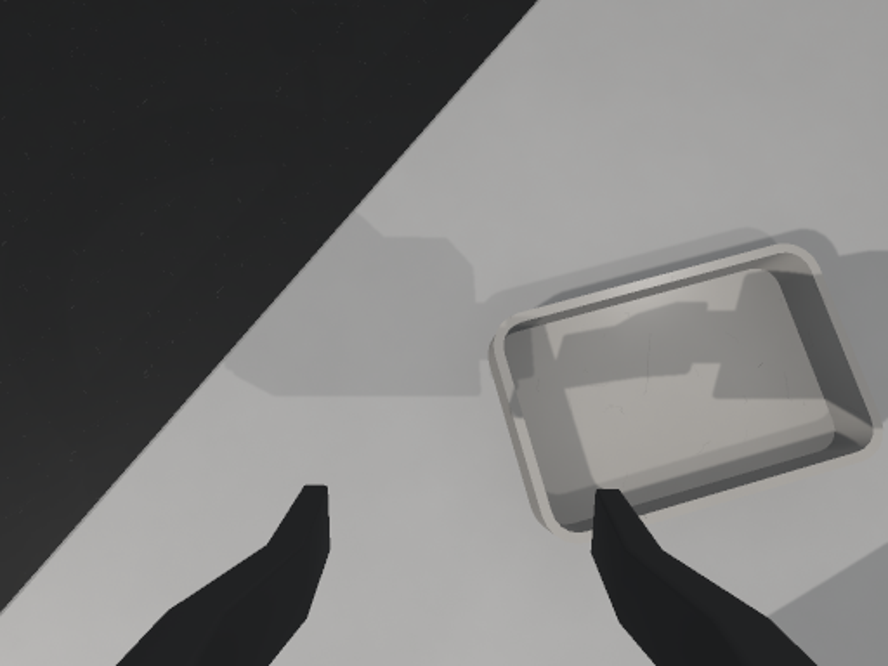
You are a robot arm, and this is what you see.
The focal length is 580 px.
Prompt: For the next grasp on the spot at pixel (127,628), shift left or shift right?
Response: My answer: left.

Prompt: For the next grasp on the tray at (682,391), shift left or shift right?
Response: My answer: right.

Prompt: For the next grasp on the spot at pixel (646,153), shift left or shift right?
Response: My answer: right.

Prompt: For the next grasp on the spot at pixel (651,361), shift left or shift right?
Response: My answer: right.

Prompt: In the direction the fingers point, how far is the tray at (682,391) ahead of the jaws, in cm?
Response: 11.1 centimetres.

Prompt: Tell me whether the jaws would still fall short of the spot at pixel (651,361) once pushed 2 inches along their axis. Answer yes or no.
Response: Yes.

